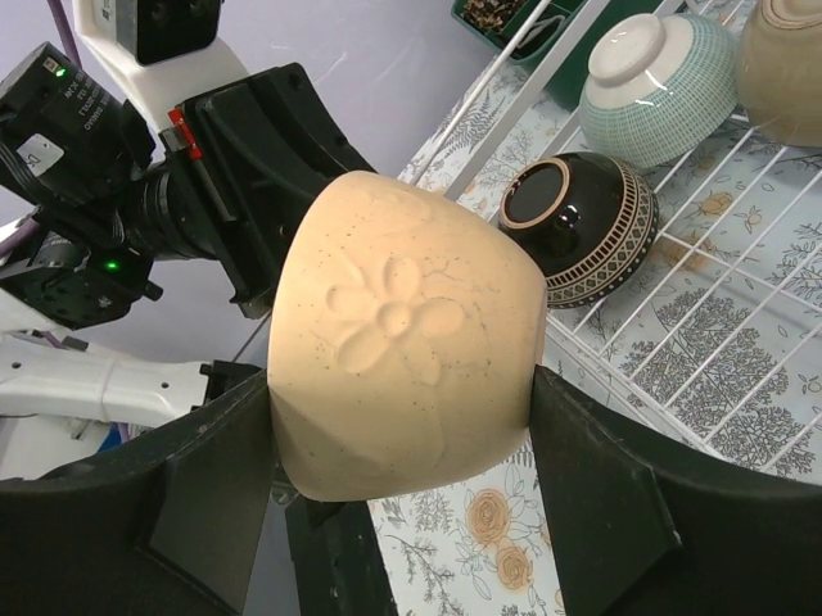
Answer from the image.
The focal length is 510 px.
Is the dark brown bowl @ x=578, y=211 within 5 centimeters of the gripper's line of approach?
no
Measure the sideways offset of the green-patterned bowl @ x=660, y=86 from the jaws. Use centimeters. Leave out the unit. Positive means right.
15.5
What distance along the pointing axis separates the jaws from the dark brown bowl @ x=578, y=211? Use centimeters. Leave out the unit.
16.2
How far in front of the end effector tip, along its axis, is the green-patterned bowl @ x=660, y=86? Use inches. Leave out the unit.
8.9
